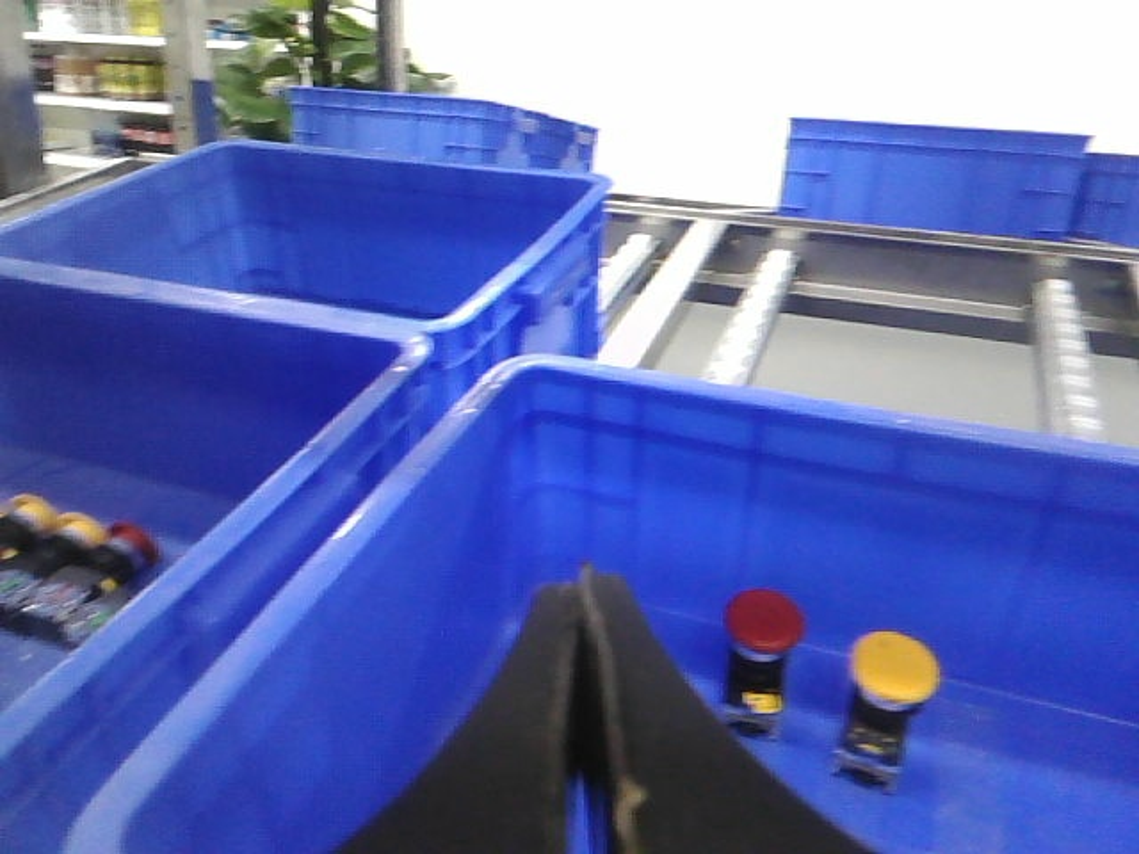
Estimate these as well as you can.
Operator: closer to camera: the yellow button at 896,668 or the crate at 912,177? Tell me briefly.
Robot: The nearer one is the yellow button.
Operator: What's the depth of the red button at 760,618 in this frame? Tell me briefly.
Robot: Depth: 15.5 inches.
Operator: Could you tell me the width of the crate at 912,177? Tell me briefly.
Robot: 4.1 inches
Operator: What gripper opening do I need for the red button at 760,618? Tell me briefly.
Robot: Probably around 1.4 inches.
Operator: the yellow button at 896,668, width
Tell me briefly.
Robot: The yellow button at 896,668: about 1.4 inches.
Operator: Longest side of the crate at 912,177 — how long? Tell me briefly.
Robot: Roughly 11.7 inches at its longest.
